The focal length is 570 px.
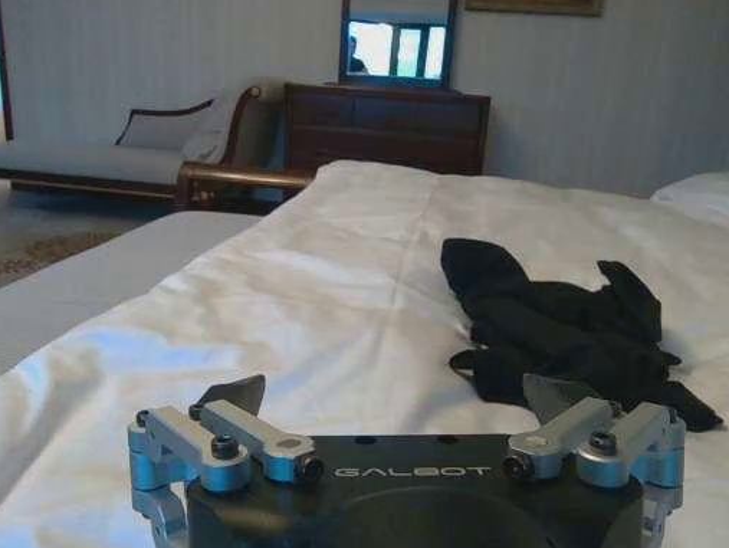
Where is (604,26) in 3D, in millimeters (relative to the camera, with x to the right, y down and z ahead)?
(1431, -1475, 3307)

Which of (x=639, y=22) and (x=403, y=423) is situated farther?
(x=639, y=22)

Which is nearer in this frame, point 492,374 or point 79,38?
point 492,374

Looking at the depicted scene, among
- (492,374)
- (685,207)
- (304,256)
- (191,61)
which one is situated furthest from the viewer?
(191,61)

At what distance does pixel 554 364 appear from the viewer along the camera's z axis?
47.2 cm

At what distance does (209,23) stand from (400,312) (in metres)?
3.593

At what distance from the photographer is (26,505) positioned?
329 mm

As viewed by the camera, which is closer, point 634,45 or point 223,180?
point 223,180

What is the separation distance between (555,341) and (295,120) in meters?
2.950

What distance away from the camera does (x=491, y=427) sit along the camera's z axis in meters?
0.394

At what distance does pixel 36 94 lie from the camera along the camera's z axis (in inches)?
152.73

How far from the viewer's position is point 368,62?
3.512 m

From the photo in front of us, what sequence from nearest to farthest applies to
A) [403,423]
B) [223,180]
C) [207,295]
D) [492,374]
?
1. [403,423]
2. [492,374]
3. [207,295]
4. [223,180]

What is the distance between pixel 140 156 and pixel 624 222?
295.8 centimetres

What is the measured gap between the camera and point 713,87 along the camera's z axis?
331.8 cm

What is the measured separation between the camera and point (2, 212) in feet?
11.118

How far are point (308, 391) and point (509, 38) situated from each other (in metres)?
3.456

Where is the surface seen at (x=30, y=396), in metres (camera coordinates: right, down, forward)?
(-0.245, 0.090, 0.416)

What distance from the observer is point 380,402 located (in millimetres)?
412

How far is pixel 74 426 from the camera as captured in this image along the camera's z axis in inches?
15.79

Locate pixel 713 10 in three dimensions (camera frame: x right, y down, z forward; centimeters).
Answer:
(202.6, -152.7, 320.6)

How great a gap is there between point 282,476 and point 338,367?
1.103ft

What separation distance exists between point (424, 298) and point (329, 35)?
3278 mm
